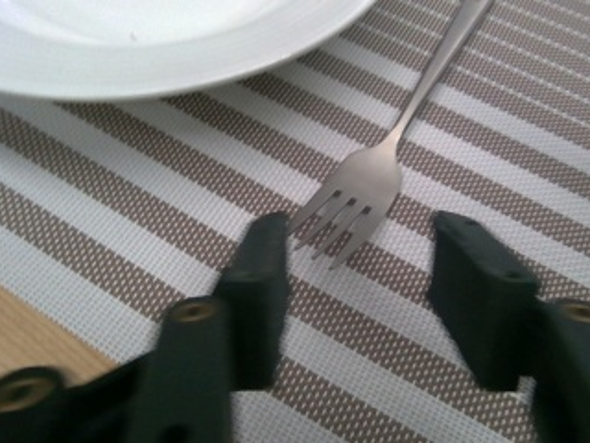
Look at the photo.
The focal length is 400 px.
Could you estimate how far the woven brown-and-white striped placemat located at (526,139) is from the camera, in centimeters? Around 15.1 centimeters.
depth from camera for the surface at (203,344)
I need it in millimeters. Around 59 millimeters.
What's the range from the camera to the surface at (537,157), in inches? Around 5.8 inches.
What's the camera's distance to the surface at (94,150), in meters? Around 0.150 meters.
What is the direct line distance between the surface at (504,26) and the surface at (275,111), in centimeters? Around 11.5 centimeters.
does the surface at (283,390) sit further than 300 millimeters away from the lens No.
